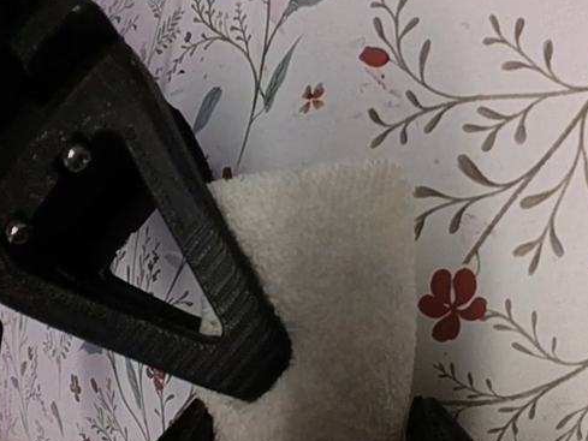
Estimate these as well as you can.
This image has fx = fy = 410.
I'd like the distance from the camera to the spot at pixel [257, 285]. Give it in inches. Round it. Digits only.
3
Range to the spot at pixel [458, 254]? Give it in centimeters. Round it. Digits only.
10
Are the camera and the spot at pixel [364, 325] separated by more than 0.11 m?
No.
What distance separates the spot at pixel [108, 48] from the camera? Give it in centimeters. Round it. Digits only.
8
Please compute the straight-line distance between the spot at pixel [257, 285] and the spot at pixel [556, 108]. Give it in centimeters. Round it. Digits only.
9
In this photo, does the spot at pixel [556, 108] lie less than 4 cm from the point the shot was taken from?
No.
